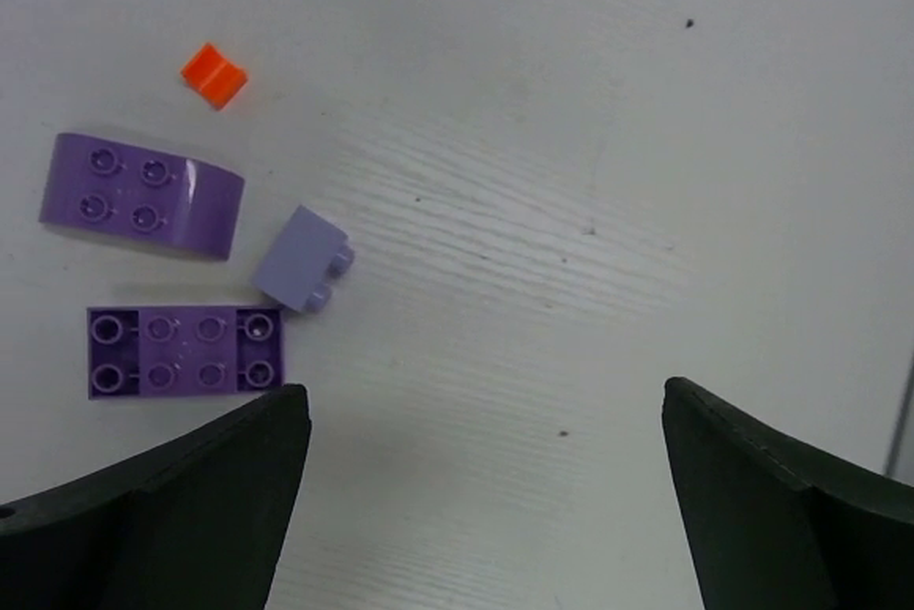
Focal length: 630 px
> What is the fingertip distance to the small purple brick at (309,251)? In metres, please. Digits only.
0.096
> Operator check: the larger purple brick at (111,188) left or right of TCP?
left
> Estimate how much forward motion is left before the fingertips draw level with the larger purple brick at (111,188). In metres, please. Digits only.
0.086
